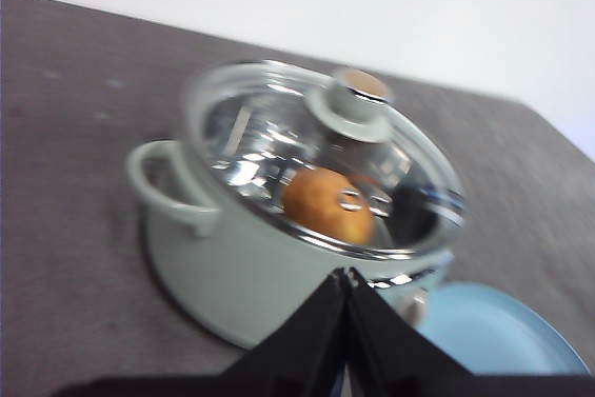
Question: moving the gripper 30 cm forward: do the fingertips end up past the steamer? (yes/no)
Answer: Yes.

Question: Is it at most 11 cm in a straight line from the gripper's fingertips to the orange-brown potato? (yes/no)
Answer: No.

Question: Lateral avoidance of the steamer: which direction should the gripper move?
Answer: right

